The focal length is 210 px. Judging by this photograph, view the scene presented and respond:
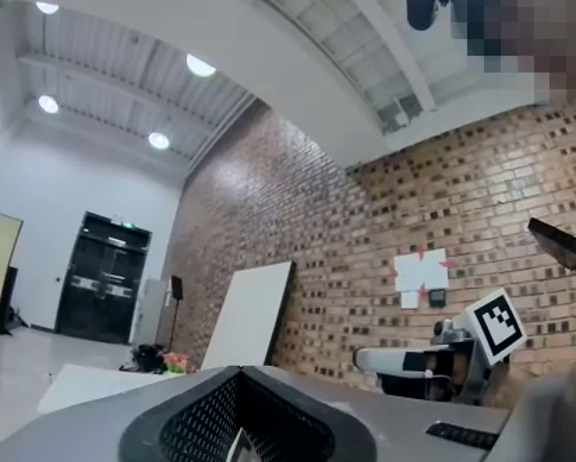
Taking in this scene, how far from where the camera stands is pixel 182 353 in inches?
107.44

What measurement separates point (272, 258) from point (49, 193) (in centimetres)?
597.3

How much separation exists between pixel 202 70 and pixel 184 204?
355.7 cm

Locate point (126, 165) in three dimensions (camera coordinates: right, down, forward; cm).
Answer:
(-463.8, -214.6, 504.0)

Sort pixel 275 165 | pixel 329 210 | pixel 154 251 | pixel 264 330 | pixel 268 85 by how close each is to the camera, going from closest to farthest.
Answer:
pixel 268 85, pixel 264 330, pixel 329 210, pixel 275 165, pixel 154 251

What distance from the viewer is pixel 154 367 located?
2.679 metres

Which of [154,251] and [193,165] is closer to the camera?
[154,251]

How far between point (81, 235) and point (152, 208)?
85.86 inches

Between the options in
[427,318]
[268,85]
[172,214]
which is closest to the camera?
[427,318]

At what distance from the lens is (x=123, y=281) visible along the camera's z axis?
4.364 m

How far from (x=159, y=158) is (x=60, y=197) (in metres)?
3.135

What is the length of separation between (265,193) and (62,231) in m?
5.244

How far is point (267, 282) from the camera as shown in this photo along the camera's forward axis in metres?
1.890

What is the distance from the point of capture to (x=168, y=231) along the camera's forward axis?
5.671 m

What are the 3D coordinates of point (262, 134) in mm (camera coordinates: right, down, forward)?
(-351, -1537, 3269)

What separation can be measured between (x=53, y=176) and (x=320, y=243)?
655.8 cm

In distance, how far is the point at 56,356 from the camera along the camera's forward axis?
1.693m

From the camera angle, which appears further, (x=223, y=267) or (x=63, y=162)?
(x=63, y=162)

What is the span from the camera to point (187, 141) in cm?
579.2

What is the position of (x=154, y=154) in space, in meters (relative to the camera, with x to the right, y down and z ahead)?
(-4.004, -2.548, 5.609)

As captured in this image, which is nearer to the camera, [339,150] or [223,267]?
[339,150]

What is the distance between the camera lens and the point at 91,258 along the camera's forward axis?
12.680 feet

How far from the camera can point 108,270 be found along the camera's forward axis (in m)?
4.128
